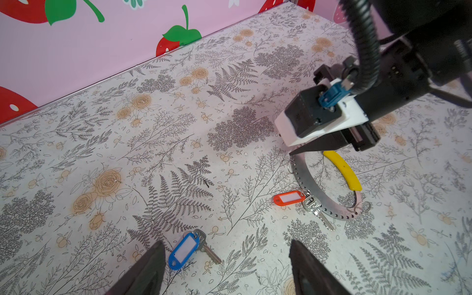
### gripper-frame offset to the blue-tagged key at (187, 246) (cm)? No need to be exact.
5 to the left; 11 down; 9 forward

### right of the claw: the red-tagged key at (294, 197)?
yes

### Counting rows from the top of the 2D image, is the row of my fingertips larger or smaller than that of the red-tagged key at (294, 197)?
larger

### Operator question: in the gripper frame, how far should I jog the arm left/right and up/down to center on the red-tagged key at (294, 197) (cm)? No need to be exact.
10 to the right; 8 down

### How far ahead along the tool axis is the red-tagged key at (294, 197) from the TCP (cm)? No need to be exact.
14

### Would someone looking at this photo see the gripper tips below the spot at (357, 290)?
no

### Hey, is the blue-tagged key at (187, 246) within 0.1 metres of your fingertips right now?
no

